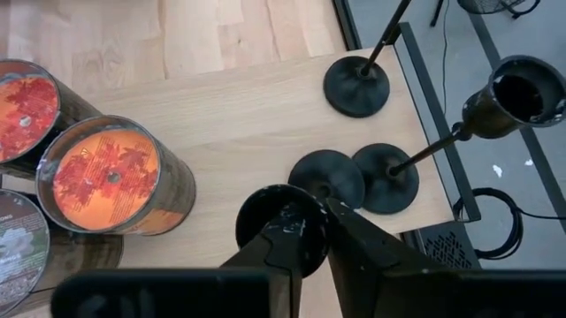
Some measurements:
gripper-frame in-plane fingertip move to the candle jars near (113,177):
12 cm to the left / 2 cm down
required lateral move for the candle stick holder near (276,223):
Left
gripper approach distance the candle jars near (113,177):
8 cm
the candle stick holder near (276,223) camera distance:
8 cm
